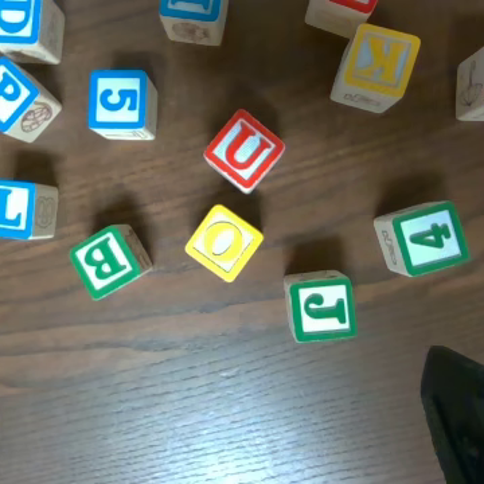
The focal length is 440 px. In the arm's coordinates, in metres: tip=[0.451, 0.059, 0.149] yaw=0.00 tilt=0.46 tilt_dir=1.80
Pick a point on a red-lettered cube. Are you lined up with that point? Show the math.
Red-lettered cube: at (245, 149)
Where the gripper would land: (224, 305)
Offset right in the image ≈ 0.011 m
Offset up in the image ≈ 0.082 m
Image right, in the arm's axes = (cos(yaw), sin(yaw)) = (cos(0.00), sin(0.00)) = (1.000, 0.000)
Image up, in the arm's axes = (-sin(yaw), cos(yaw)) = (0.000, 1.000)
Move = offset right * image right + offset up * image up = 0.011 * (1.000, 0.000) + 0.082 * (0.000, 1.000) = (0.011, 0.082) m
Goal = tip + move = (0.451, 0.059) + (0.011, 0.082) = (0.462, 0.141) m
Length of the move = sqrt(0.011^2 + 0.082^2) = 0.083 m
Lined up (within 0.02 m)? 0.083 >= 0.02, so no
